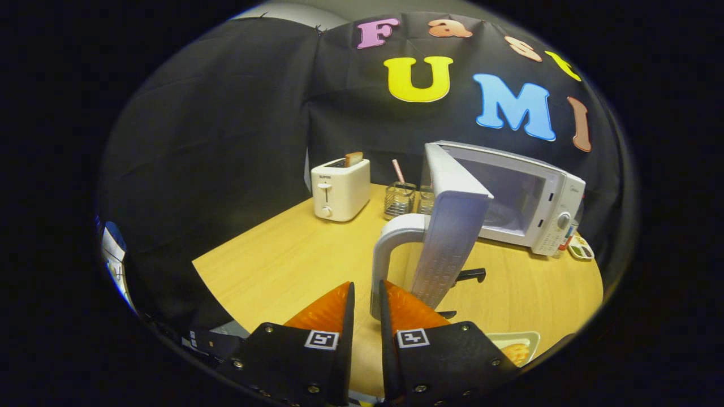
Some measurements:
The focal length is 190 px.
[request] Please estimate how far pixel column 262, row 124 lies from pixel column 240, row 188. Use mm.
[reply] 335 mm or so.
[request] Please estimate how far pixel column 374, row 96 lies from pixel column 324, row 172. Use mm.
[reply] 561 mm or so.
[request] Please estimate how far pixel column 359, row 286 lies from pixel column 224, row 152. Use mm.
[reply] 725 mm or so.
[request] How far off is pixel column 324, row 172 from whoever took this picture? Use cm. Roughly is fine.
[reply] Around 45 cm.
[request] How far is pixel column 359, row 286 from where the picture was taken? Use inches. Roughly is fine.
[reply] Pixel column 359, row 286 sits about 12 in away.
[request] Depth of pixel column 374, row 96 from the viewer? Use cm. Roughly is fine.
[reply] 69 cm or so.
